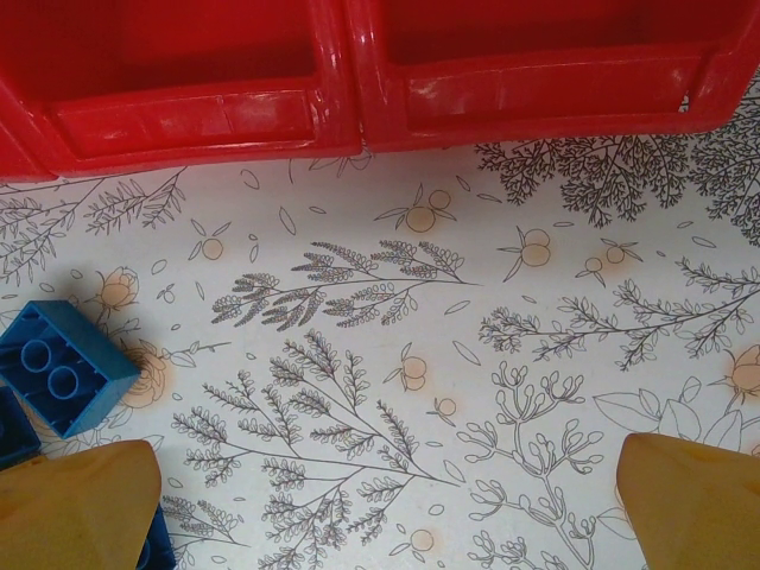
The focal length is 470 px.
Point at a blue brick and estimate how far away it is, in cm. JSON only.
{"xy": [59, 362], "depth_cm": 18.4}
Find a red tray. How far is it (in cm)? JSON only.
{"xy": [455, 71], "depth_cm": 14.3}
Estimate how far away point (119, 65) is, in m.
0.198
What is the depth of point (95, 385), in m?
0.185
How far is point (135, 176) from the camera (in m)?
0.204
